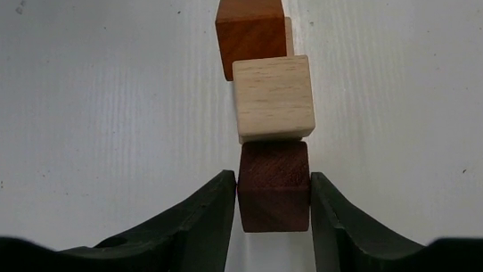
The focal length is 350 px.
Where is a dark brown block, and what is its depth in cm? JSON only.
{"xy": [250, 21], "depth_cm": 14.9}
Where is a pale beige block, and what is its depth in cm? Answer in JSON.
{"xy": [274, 94], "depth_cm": 13.4}
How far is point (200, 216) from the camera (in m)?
0.09
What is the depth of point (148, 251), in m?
0.07
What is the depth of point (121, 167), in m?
0.20
